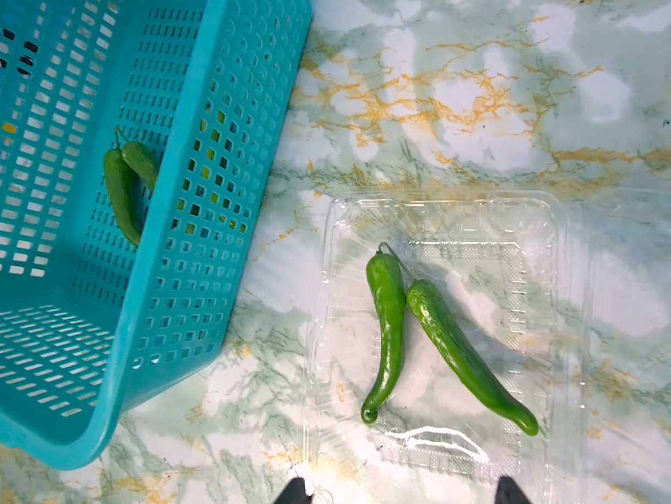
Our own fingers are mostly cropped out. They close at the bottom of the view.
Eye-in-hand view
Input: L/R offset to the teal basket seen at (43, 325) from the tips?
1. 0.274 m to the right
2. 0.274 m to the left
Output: 2.
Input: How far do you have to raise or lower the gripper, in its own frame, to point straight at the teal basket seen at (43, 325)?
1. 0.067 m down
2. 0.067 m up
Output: 1.
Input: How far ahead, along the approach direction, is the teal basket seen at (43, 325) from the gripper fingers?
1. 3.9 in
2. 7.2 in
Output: 2.
